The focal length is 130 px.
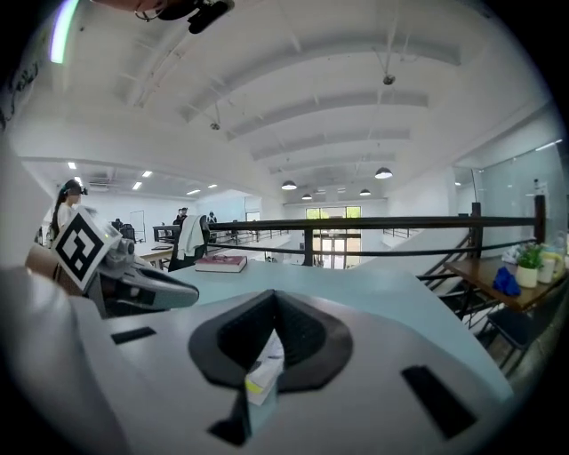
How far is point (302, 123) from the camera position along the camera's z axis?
3228 mm

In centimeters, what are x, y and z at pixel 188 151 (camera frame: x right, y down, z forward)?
(-224.5, -187.6, 271.6)

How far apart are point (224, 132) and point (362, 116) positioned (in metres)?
4.023

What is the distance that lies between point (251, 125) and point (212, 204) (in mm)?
4174

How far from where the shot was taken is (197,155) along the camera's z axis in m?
2.988

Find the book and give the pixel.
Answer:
(264,369)

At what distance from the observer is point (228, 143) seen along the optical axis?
3798 mm

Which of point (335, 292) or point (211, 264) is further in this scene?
point (211, 264)

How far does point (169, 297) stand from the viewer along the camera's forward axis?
0.129 m

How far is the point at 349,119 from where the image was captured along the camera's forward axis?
288.3 cm

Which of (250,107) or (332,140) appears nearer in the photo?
(250,107)

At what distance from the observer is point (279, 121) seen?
2.964 metres

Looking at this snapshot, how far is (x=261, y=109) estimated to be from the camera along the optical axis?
2.719m

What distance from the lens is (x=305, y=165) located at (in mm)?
5238

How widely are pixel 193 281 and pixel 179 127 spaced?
3741 millimetres

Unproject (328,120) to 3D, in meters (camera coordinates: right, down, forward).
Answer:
(1.395, -2.966, 3.040)

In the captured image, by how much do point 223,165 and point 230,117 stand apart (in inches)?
56.61

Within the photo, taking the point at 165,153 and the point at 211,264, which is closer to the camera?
the point at 211,264
